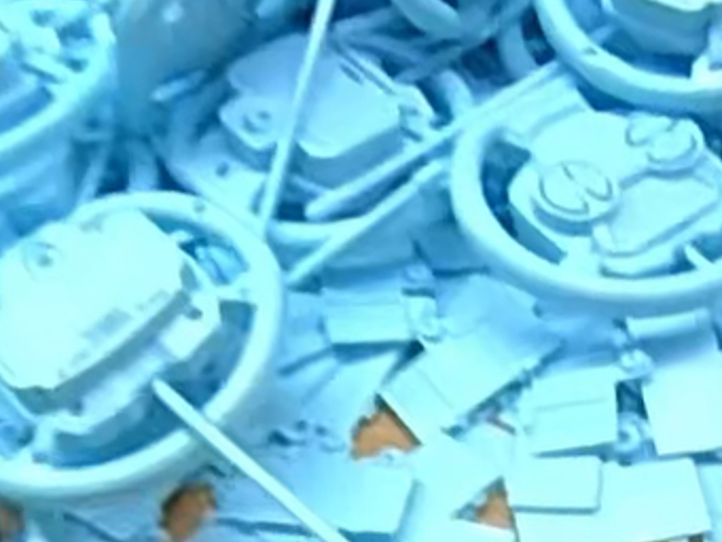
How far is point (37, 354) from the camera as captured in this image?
0.388 metres

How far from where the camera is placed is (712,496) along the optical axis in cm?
38.2

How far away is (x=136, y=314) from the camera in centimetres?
38.9

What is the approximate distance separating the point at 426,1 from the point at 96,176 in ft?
0.416

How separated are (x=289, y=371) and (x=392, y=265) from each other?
0.053 m

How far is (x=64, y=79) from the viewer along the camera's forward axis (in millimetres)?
469

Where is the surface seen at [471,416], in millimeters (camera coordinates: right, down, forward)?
(33, 44, 415)

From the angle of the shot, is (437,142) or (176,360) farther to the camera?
(437,142)

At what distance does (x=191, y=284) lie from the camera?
0.401 metres

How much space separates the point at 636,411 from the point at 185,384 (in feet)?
0.430

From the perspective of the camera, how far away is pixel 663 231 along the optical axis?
0.424m

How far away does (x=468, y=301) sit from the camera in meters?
0.445

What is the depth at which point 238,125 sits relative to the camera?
458mm

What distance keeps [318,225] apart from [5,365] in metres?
0.106

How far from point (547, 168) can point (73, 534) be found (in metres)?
0.181

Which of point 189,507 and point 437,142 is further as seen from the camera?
point 437,142

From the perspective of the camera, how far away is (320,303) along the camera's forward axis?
1.451 ft

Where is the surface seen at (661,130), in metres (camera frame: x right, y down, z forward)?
(0.097, -0.045, 0.445)

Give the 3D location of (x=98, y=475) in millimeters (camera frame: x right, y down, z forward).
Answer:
(-72, 56, 385)

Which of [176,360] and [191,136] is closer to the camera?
[176,360]

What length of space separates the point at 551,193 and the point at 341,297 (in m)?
0.075
